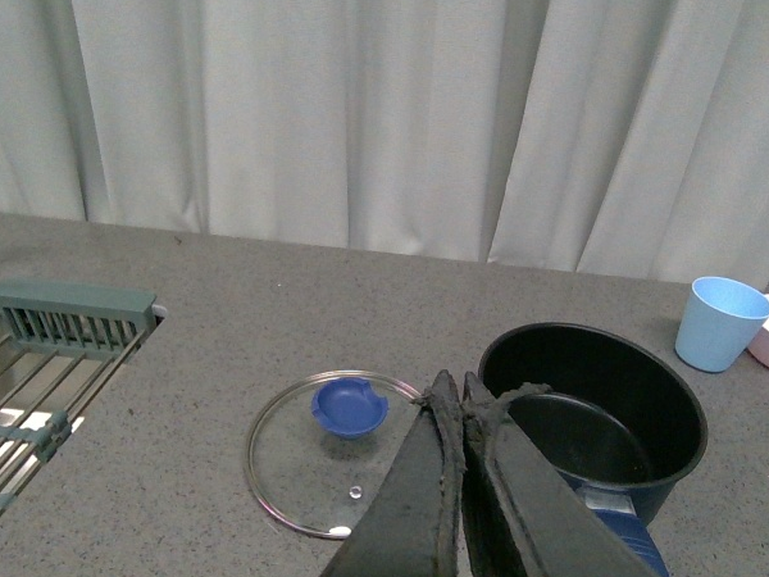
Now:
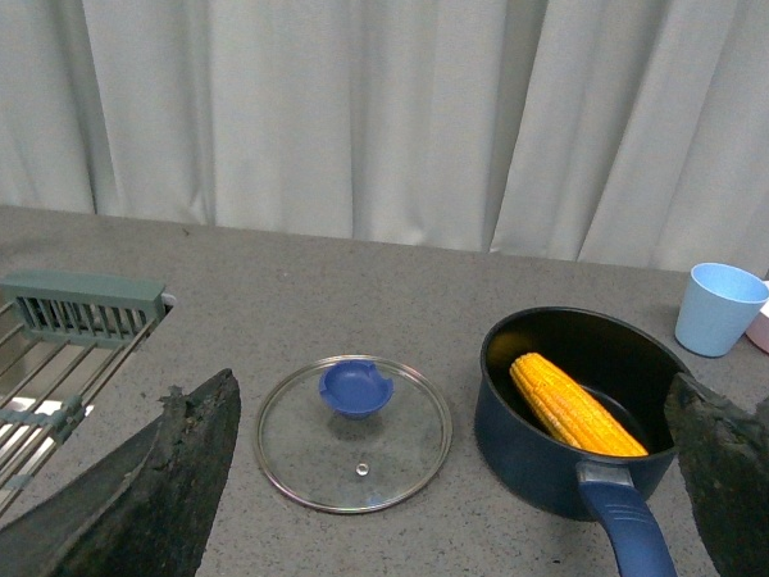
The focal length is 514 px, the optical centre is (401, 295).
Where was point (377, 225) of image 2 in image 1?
[373, 233]
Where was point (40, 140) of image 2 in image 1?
[29, 145]
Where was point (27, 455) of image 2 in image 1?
[11, 473]
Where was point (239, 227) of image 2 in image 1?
[232, 235]
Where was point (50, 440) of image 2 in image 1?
[34, 458]
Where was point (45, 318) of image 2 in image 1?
[33, 329]
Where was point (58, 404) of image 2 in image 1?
[44, 418]
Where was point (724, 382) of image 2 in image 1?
[726, 399]
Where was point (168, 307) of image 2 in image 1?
[159, 318]
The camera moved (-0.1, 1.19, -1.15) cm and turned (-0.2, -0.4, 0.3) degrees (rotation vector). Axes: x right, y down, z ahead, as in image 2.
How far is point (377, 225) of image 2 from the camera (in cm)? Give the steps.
Same point in image 1: (373, 233)
Lens distortion: small
Without the rotation = (373, 233) rotated by (0.2, 0.4, -0.3) degrees = (376, 231)
Parallax in y = 231 − 225 = 6 px, too small to triangulate
Estimated depth ≈ 73.7 cm
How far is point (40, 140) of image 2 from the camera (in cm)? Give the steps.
Same point in image 1: (29, 145)
Lens distortion: small
Without the rotation = (29, 145) rotated by (0.2, 0.4, -0.3) degrees = (33, 146)
Parallax in x = 33 − 40 = -7 px, too small to triangulate
Estimated depth ≈ 70.3 cm
